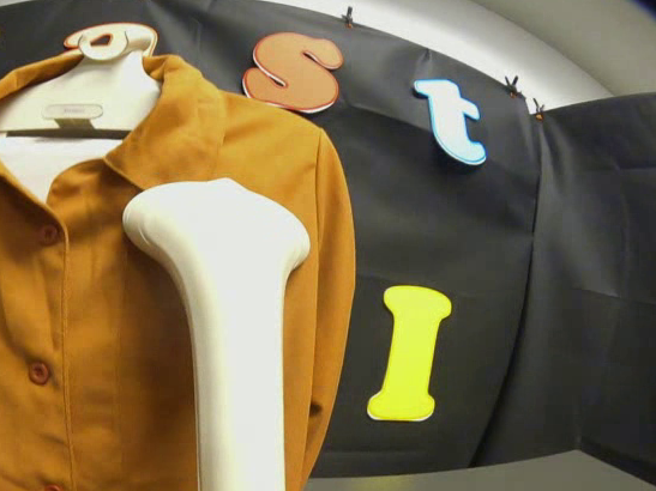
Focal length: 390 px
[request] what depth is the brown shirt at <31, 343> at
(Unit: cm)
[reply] 17.4 cm
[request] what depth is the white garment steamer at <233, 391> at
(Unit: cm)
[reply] 11.2 cm
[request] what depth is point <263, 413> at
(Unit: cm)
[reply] 11.2 cm
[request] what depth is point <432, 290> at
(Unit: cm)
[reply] 80.2 cm
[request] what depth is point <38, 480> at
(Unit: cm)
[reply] 14.9 cm
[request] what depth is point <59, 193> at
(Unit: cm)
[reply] 20.2 cm
